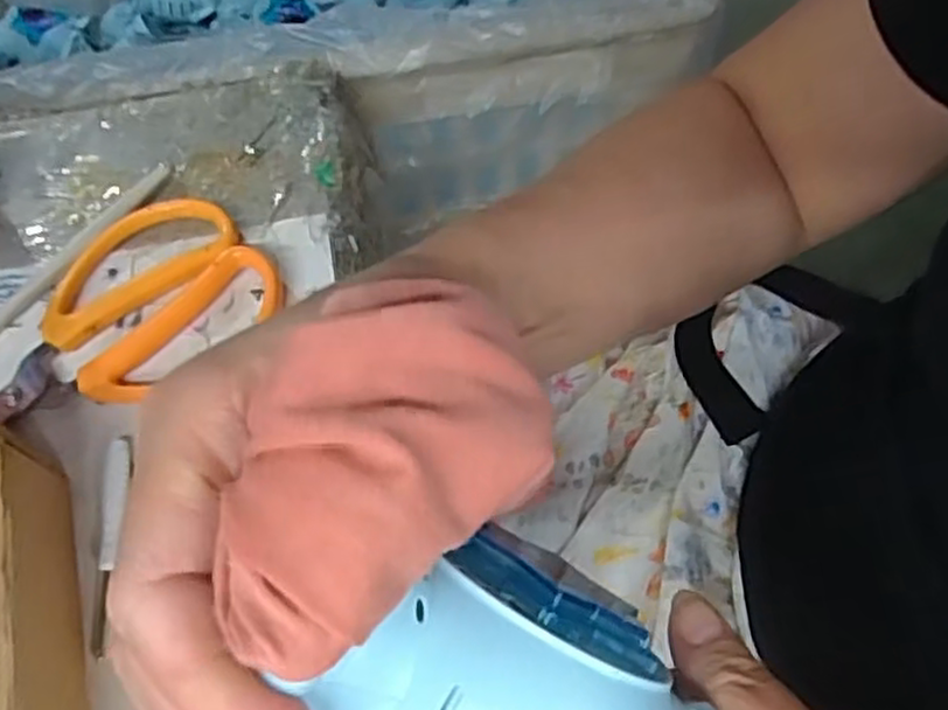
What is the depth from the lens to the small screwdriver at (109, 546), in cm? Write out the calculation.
Edge pixels: (122, 435), (94, 656)
Physical size across the line of sight ≈ 8.7 cm
Apparent size = √((122 − 94)² + (656 − 435)²) = 223 px
Focal length ≈ 820 px
Distance = focal length × physical size / apparent size = 820 × 8.7 / 223 = 32.0 cm
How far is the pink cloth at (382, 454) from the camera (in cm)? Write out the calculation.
Edge pixels: (212, 584), (509, 328)
Physical size across the line of sight ≈ 7.3 cm
Apparent size = √((509 − 212)² + (584 − 328)²) = 392 px
Distance = focal length × physical size / apparent size = 820 × 7.3 / 392 = 15.3 cm
